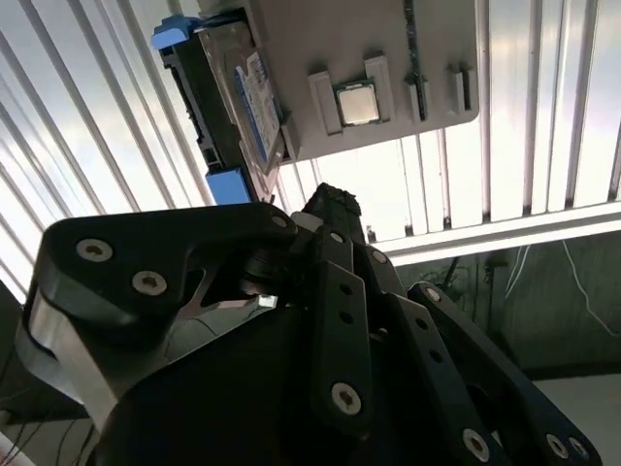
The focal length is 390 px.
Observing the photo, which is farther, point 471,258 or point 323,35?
point 471,258

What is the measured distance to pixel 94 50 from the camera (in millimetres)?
332

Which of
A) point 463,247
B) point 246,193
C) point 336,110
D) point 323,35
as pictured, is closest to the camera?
point 246,193

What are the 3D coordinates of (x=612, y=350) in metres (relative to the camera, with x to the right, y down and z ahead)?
(1.294, 0.510, 1.620)

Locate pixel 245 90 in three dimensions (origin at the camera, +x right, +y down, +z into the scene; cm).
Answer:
(-3.9, -8.5, 23.4)

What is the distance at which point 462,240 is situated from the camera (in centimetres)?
41.5

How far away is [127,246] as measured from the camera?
0.255 ft

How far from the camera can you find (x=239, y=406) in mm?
62

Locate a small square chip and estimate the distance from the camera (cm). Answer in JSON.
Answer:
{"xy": [358, 103], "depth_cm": 32.7}

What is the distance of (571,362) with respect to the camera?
5.478 feet

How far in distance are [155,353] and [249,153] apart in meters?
0.161

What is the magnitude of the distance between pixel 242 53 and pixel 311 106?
10.3cm

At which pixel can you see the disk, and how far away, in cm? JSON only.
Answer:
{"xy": [238, 107], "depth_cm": 21.3}

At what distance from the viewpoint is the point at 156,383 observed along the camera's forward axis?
0.059 m

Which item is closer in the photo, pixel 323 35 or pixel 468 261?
pixel 323 35

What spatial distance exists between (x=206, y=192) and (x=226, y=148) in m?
0.201

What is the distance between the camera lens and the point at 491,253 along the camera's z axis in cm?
140.4

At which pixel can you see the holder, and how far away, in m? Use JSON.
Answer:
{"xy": [389, 40], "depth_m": 0.308}

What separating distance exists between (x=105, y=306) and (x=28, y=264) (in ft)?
1.640

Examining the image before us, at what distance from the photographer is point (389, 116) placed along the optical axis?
0.332 m
